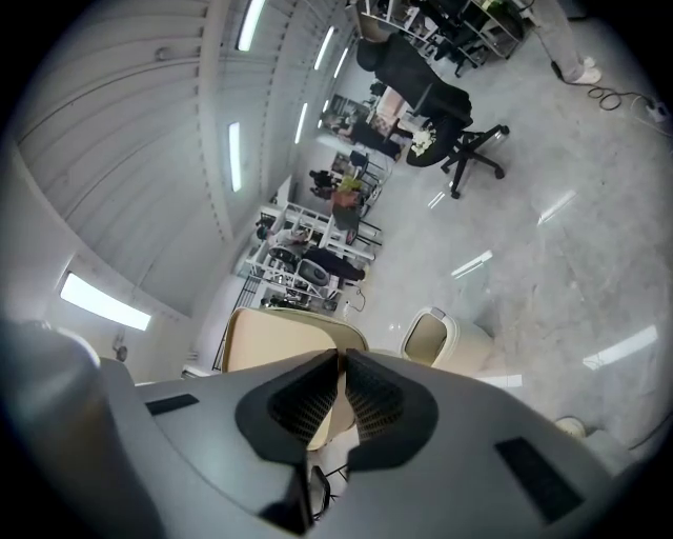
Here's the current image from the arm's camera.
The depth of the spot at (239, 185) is 2.22 meters.
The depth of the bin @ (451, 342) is 0.41 meters.
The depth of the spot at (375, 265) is 2.04 meters.
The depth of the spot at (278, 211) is 3.75 meters.
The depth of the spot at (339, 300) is 3.15 meters.
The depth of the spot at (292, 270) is 2.07 meters.
